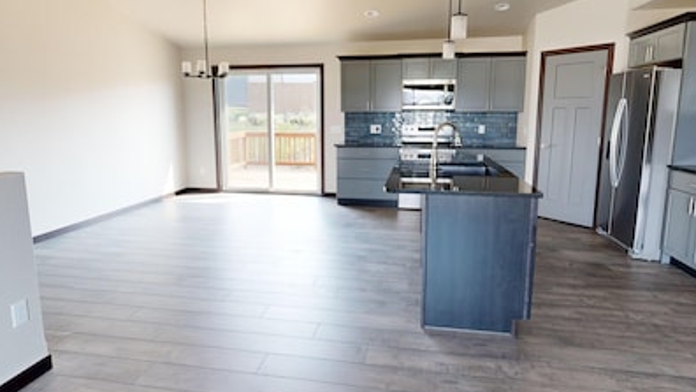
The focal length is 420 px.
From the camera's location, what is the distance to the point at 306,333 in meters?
2.68

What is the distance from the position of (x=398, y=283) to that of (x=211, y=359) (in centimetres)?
158

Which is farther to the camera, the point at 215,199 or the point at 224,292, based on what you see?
the point at 215,199

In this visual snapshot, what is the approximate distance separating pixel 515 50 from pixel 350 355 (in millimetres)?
5197

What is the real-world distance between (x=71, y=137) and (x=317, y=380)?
4276 mm

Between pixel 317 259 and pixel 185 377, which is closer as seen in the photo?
pixel 185 377

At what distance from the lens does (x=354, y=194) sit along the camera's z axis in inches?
246

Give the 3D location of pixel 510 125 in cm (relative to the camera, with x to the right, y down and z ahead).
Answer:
(232, -103, 601)

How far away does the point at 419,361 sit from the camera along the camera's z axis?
2.41 metres

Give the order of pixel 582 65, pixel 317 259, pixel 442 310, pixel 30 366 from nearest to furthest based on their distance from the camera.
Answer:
pixel 30 366
pixel 442 310
pixel 317 259
pixel 582 65

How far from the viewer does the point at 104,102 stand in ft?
17.2

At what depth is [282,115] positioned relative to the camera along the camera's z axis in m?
6.95

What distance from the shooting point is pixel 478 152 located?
5749 mm

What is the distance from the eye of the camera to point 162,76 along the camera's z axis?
6397mm

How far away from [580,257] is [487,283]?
187 centimetres

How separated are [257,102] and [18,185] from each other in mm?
5071

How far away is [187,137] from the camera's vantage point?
7.21 meters

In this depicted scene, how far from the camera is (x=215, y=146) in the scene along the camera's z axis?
23.5 ft

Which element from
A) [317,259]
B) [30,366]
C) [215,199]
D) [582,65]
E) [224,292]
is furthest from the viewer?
[215,199]

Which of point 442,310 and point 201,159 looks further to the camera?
point 201,159

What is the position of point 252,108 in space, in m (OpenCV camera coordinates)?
(-1.62, -1.50, 6.94)

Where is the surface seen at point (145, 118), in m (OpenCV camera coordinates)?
(-3.01, -1.16, 6.08)

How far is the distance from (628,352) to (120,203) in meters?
5.73
